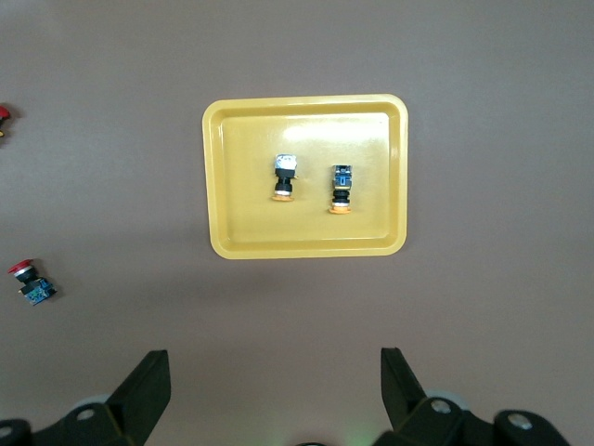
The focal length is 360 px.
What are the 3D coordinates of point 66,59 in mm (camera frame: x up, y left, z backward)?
(280, 394, -602)

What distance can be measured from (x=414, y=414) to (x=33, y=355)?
2.714 feet

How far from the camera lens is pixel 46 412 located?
709 millimetres

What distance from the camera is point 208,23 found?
23.10 inches

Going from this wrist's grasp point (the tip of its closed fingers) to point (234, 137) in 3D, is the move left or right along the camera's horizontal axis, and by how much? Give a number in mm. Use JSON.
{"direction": "left", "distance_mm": 100}

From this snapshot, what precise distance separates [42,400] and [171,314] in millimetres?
326

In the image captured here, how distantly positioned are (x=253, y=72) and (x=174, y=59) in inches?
5.36

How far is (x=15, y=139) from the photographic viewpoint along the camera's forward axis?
0.625 metres

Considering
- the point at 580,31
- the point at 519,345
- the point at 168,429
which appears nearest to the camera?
the point at 580,31

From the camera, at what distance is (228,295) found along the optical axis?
660 mm

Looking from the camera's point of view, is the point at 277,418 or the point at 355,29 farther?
the point at 277,418

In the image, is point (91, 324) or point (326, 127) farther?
point (91, 324)

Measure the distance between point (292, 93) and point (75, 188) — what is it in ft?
1.376

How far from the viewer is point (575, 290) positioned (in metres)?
0.637

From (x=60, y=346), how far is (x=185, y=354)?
0.243 meters

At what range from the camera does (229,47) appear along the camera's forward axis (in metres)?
0.592

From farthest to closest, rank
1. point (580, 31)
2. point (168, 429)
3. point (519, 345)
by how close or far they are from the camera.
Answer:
1. point (168, 429)
2. point (519, 345)
3. point (580, 31)

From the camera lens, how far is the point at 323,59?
0.590 meters

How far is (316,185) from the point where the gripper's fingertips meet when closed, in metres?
0.480

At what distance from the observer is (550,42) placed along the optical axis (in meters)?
0.575

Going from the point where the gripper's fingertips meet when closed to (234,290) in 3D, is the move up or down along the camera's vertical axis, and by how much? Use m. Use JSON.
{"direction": "down", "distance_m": 0.061}

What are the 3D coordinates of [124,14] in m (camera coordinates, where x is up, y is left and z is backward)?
(0.348, 0.288, -0.589)

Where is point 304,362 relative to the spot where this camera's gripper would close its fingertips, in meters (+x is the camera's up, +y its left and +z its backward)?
(-0.201, -0.022, -0.512)

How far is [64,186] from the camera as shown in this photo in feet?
2.087

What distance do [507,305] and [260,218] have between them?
472 mm

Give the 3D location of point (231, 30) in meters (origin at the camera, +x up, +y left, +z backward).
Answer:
(0.320, 0.111, -0.587)

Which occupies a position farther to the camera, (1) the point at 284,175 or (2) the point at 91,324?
(2) the point at 91,324
